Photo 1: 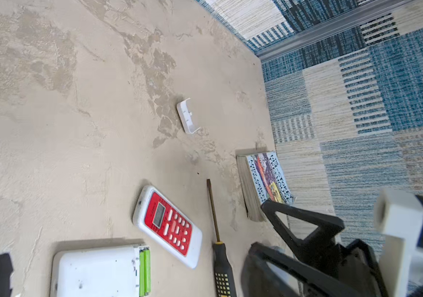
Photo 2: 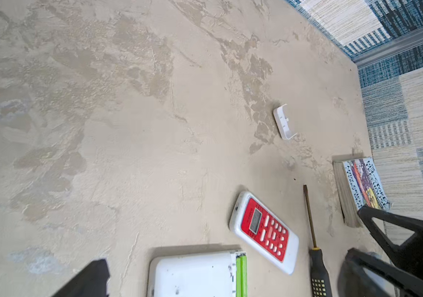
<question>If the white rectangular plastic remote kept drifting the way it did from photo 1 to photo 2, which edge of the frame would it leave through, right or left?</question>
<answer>right</answer>
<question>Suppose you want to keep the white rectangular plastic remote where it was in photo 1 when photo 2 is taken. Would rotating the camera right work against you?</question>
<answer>no</answer>
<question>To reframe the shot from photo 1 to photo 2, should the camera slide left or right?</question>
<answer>left</answer>
